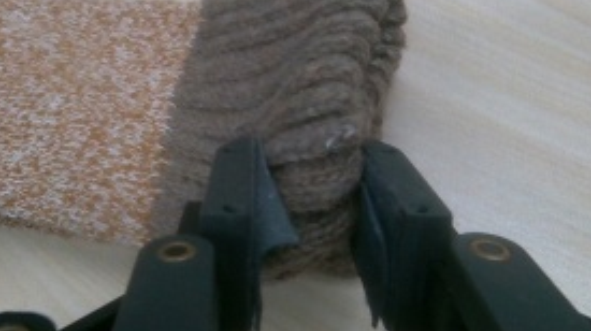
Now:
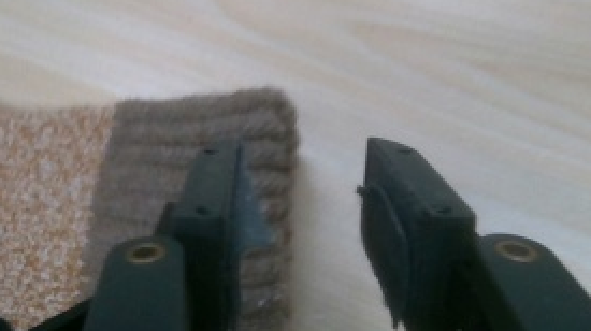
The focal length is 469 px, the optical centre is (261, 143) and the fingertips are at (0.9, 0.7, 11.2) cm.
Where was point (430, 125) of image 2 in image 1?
[537, 49]
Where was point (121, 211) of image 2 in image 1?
[208, 102]
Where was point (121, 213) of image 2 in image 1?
[208, 104]
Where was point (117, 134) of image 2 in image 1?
[203, 29]
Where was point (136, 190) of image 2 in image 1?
[224, 79]
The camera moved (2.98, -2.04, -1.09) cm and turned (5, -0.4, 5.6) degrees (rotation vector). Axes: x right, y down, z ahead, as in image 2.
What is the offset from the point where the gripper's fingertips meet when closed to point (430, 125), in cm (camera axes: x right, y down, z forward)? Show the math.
Same point in image 1: (537, 49)
Lens distortion: small
Without the rotation = (537, 49) rotated by (-5, 0.4, -5.6) degrees = (529, 64)
Shift in x = 529 - 430 = 99 px
Pixels from centre = 529 - 261 = 268 px
Depth = (focal length * move right - pixels from centre * move ahead) / shift = (469 * 2.98 - 268 * (-1.09)) / 99 = (1397.62 - (-292.12)) / 99 = 1689.74 / 99 = 17.1 cm
Right of the camera = (x - centre x) * depth / focal length = (430 - 261) * 17.1 / 469 = 6.2 cm
Down from the camera = (y - centre y) * depth / focal length = (125 - 143) * 17.1 / 469 = -0.7 cm
Offset = (right, down, depth) - fingertips = (6.2, -0.7, 17.1) - (0.9, 0.7, 11.2) = (5.3, -1.4, 5.9) cm
Between the fingers? no
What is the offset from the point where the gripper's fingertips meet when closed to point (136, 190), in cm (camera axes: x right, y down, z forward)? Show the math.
Same point in image 1: (224, 79)
Lens distortion: small
Without the rotation = (224, 79) rotated by (-5, 0.4, -5.6) degrees = (224, 124)
Shift in x = 224 - 136 = 88 px
Pixels from centre = 224 - 261 = -37 px
Depth = (focal length * move right - pixels from centre * move ahead) / shift = (469 * 2.98 - (-37) * (-1.09)) / 88 = (1397.62 - 40.33) / 88 = 1357.29 / 88 = 15.4 cm
Right of the camera = (x - centre x) * depth / focal length = (136 - 261) * 15.4 / 469 = -4.1 cm
Down from the camera = (y - centre y) * depth / focal length = (190 - 143) * 15.4 / 469 = 1.5 cm
Offset = (right, down, depth) - fingertips = (-4.1, 1.5, 15.4) - (0.9, 0.7, 11.2) = (-5.0, 0.8, 4.2) cm
Between the fingers? no
